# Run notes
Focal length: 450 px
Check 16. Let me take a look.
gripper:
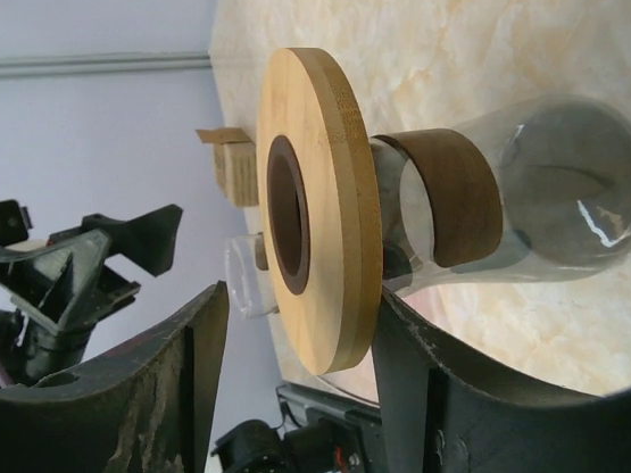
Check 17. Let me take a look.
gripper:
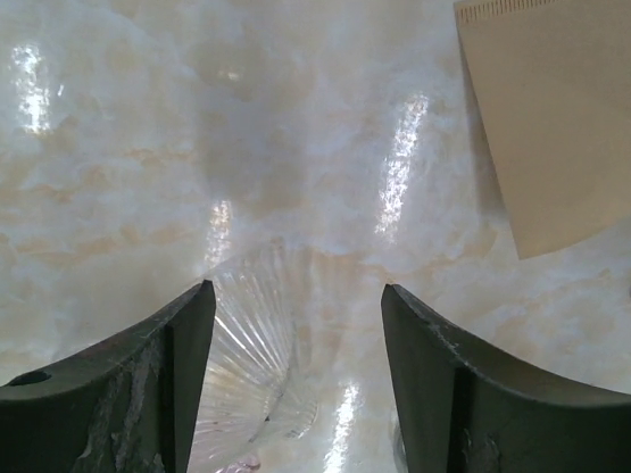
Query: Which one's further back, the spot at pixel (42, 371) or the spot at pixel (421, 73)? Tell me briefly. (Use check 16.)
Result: Probably the spot at pixel (42, 371).
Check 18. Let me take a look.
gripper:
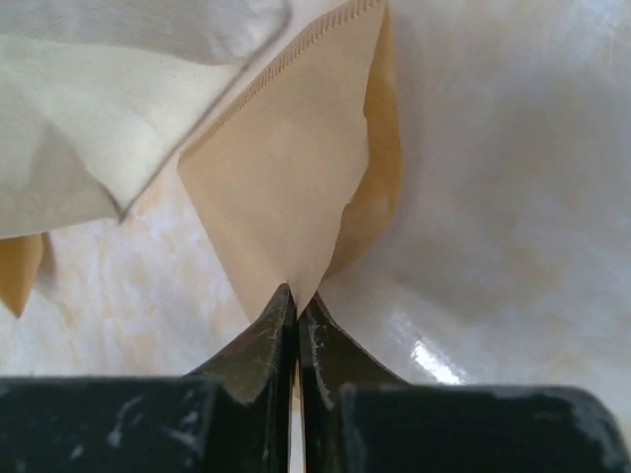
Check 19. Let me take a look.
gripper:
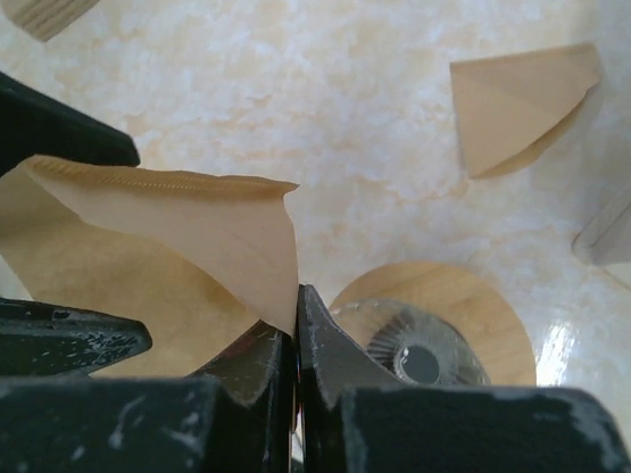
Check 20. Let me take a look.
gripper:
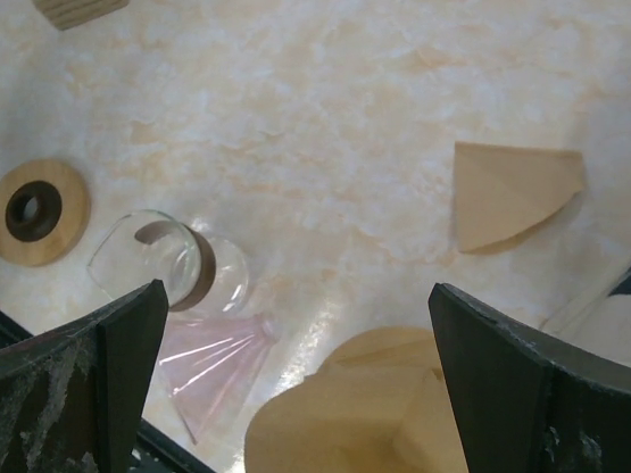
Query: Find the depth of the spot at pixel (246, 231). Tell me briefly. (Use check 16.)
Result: That's 954 mm.
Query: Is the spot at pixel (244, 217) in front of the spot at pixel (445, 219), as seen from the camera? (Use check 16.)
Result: No.
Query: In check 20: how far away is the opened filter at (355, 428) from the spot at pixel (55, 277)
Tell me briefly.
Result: About 394 mm.
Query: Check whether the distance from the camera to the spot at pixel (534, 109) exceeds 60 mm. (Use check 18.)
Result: Yes.
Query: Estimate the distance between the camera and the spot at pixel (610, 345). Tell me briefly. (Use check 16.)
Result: 215 mm or so.
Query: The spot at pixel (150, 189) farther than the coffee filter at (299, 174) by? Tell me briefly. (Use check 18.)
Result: 62 mm behind.
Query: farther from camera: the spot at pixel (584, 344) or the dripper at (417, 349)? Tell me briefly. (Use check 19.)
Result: That's the spot at pixel (584, 344).
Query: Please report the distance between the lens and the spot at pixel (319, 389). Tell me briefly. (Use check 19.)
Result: It's roughly 68 mm from the lens.
